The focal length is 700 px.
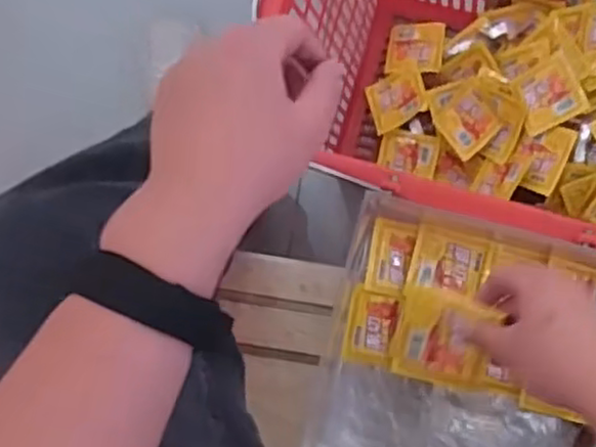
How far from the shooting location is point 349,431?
62.6cm

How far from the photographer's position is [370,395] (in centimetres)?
62.3

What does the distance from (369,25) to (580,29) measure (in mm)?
248

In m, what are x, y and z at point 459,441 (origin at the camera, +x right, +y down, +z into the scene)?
(0.143, 0.192, 0.589)

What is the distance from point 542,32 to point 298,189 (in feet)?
1.097

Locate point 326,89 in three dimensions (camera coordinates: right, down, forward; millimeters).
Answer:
(17, -72, 397)

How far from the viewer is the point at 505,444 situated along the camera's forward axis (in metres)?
0.575

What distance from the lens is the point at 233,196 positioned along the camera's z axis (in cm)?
35.0

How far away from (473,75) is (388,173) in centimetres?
26.5

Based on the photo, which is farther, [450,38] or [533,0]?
[450,38]

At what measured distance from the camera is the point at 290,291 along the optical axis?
2.303 feet

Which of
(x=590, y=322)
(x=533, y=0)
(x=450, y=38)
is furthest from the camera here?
(x=450, y=38)

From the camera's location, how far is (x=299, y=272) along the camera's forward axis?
70.1 centimetres

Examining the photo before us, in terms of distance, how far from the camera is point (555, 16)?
75.0cm

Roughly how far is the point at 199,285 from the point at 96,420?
0.256ft

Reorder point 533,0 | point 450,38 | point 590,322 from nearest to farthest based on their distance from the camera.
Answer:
1. point 590,322
2. point 533,0
3. point 450,38

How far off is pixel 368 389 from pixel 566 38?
1.407 feet

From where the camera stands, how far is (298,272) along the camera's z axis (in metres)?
0.701

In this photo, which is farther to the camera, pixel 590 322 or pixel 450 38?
pixel 450 38

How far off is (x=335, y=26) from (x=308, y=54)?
38.4 centimetres

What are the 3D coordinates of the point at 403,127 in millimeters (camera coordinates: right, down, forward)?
(127, -111, 834)

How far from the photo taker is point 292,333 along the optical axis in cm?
69.9
